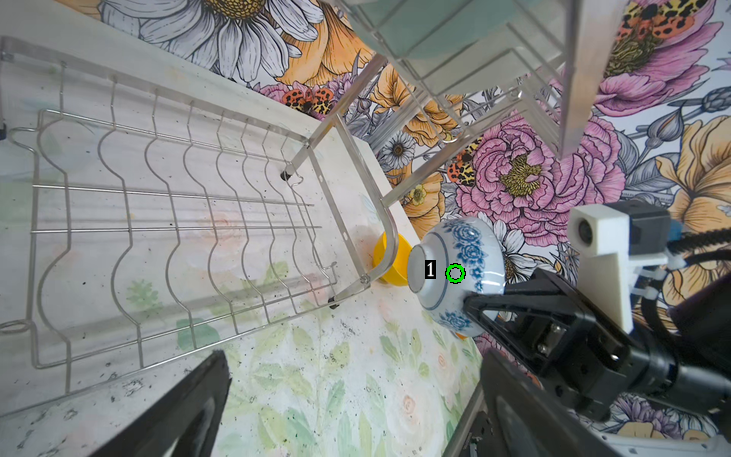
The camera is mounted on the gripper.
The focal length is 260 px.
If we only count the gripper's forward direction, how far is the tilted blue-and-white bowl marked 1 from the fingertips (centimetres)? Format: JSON {"result_cm": 12.7}
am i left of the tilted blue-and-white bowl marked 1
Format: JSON {"result": true}
